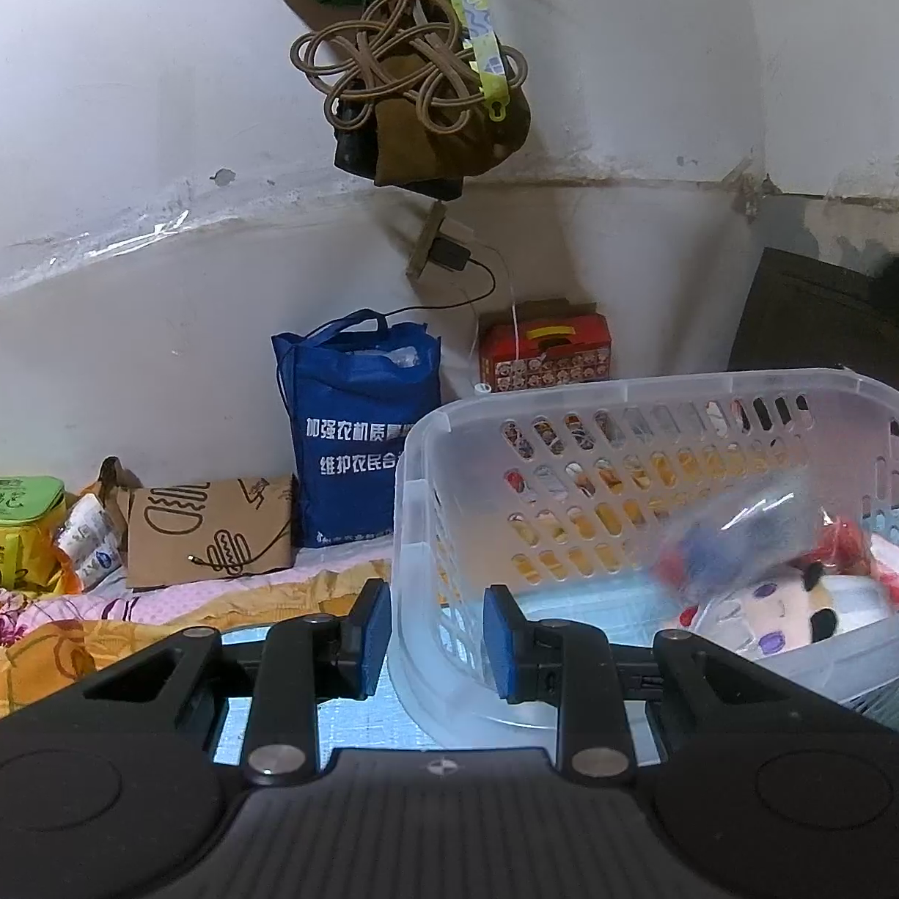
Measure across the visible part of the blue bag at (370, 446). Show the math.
Real span ≈ 37.1 cm
Endpoints: (352, 313), (383, 534)
Span in the image = √((383 - 352)² + (534 - 313)²) = 223 px
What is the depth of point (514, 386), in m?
1.006
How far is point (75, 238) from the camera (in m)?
0.684
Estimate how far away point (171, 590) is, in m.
0.762
